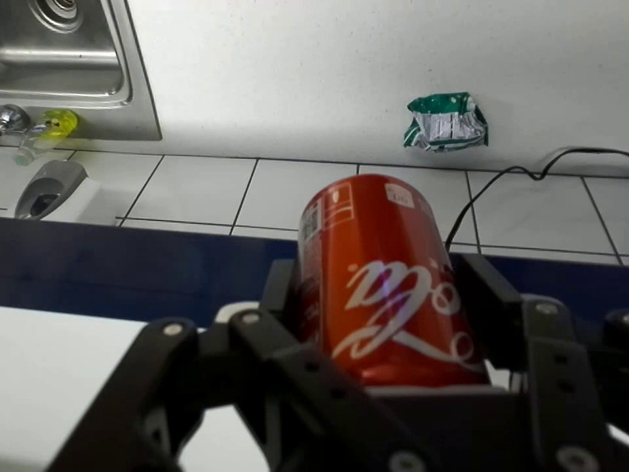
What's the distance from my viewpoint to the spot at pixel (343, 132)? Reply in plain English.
It's about 90.6 centimeters away.
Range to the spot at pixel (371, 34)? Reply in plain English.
I'd estimate 77.4 centimeters.
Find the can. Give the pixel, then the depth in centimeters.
(388, 236), 15.1 centimeters
